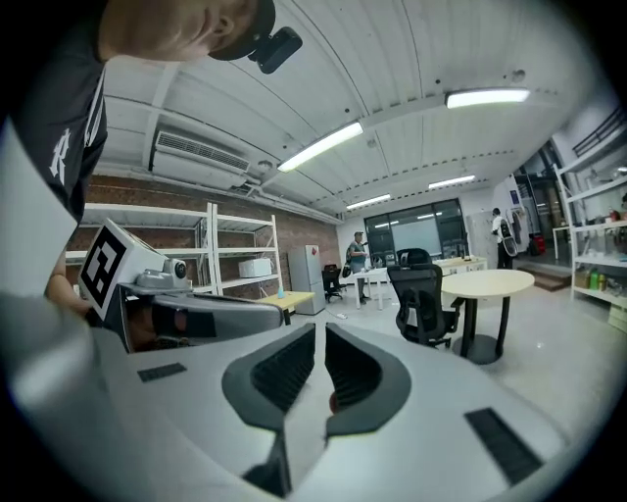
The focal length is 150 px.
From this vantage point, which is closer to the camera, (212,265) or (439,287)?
(439,287)

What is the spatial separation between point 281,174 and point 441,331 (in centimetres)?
293.5

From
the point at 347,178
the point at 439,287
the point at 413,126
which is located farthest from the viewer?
the point at 347,178

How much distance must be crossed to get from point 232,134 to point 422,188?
5140 millimetres

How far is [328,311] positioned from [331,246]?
2774mm

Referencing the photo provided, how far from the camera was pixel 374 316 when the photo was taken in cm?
254.2

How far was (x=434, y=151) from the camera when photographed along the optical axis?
2.133 m

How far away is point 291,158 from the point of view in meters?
1.733

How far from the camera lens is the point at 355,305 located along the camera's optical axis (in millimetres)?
3359

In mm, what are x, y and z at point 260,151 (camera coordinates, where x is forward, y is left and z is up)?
(1940, 883, 1525)

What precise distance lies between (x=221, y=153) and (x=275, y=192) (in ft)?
6.198

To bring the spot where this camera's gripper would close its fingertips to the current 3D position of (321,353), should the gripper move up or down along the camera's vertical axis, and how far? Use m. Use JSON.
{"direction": "down", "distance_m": 1.248}

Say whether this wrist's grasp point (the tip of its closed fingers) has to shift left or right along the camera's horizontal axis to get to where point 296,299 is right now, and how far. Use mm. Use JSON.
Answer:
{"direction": "left", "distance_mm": 252}

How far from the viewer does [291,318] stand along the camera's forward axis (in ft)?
10.103

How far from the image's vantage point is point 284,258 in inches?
133.87

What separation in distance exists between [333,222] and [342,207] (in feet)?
2.209

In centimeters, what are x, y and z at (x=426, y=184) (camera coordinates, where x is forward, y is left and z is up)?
(364.7, -330.4, 198.5)

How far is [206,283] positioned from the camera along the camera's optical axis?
72.52 inches

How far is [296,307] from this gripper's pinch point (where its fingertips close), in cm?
345.1

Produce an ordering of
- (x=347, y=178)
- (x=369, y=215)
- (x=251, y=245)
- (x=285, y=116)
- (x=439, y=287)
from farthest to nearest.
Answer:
(x=369, y=215), (x=347, y=178), (x=251, y=245), (x=285, y=116), (x=439, y=287)

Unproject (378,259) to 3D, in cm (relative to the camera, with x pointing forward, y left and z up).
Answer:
(526.6, -228.8, -33.5)

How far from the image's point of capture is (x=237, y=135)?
1539 millimetres

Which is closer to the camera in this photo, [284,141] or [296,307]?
[284,141]

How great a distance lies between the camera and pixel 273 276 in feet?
7.302

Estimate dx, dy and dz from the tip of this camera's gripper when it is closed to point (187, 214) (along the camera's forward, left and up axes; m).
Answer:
(1.180, 1.417, 0.450)

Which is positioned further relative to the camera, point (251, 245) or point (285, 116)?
point (251, 245)

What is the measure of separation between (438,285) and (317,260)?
8.833ft
